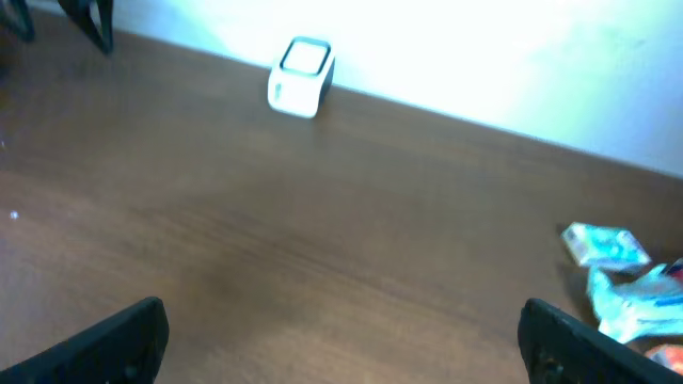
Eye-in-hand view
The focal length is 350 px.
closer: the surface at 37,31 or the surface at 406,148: The surface at 406,148.
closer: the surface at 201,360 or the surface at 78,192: The surface at 201,360.
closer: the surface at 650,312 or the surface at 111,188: The surface at 650,312.
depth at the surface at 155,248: 15.2 inches.
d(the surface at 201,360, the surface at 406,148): 16.3 inches.
